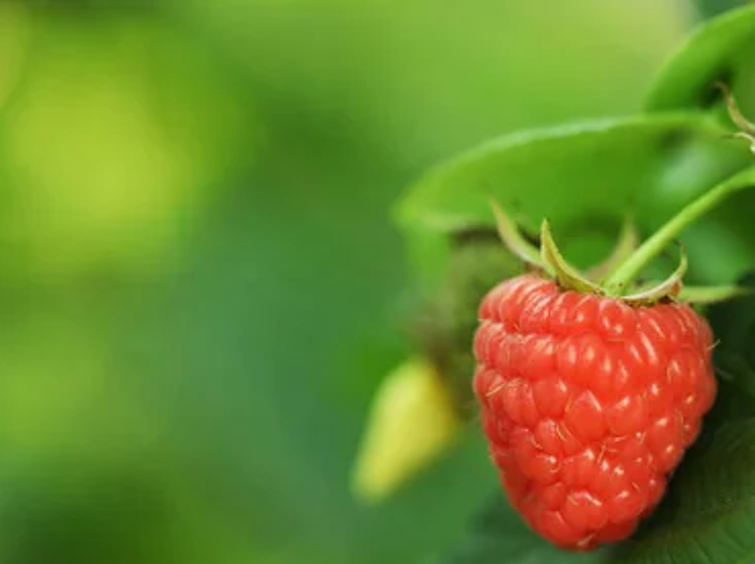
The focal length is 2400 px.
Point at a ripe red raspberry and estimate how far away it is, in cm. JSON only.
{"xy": [588, 403], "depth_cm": 19.9}
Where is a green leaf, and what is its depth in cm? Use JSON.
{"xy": [600, 195], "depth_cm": 22.5}
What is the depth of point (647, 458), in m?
0.200
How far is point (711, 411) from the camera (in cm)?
20.8
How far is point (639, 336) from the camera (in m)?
0.197
